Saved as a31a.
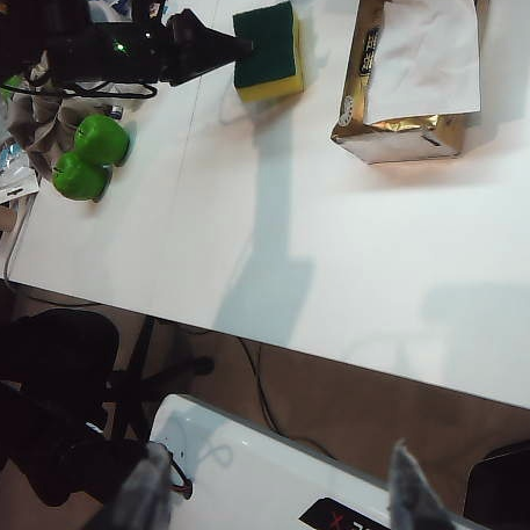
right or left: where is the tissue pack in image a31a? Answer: right
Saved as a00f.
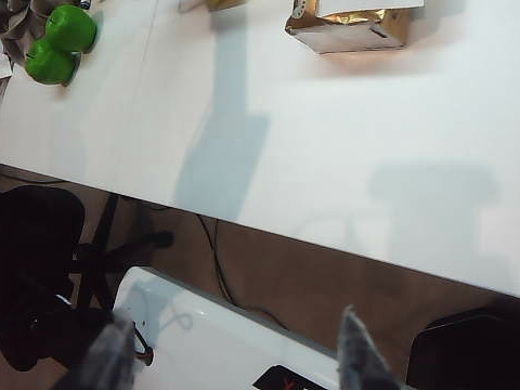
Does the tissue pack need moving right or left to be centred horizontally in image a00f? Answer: left
